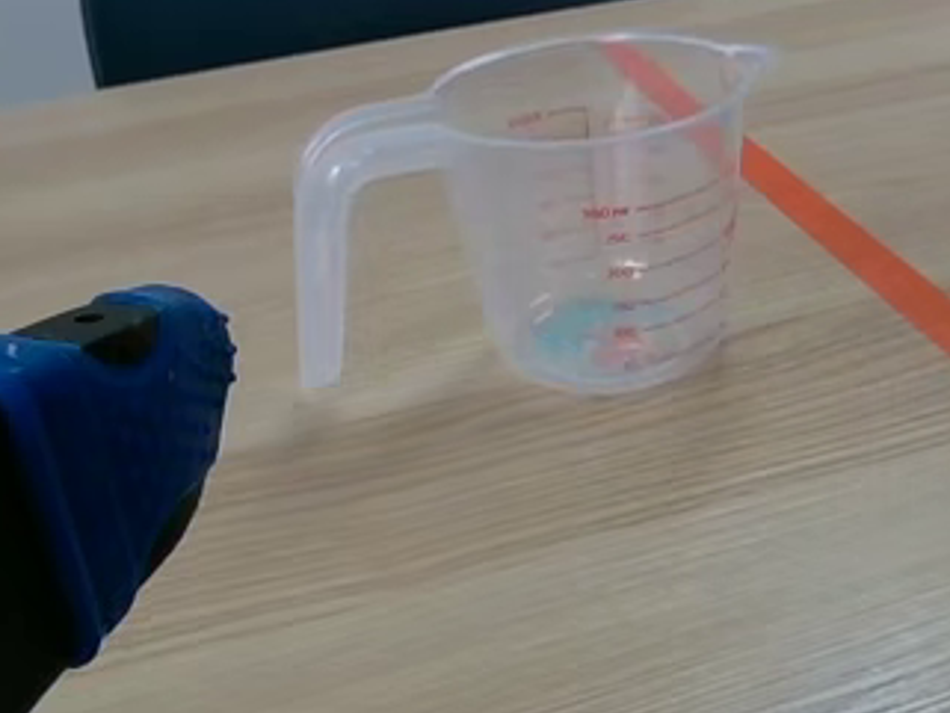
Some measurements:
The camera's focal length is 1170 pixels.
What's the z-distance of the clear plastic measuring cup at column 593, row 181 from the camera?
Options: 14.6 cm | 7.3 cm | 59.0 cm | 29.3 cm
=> 29.3 cm
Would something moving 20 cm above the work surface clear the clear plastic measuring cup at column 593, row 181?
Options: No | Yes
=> Yes
